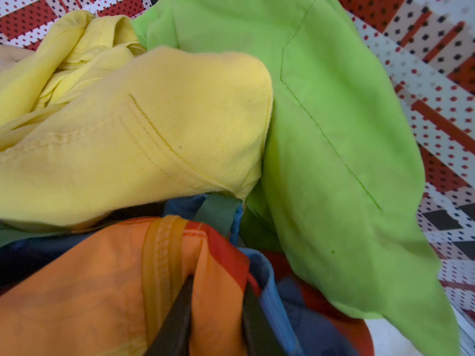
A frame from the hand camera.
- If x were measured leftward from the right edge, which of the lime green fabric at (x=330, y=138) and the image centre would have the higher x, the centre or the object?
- The centre
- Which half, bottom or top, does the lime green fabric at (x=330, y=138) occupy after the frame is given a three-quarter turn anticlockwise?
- Bottom
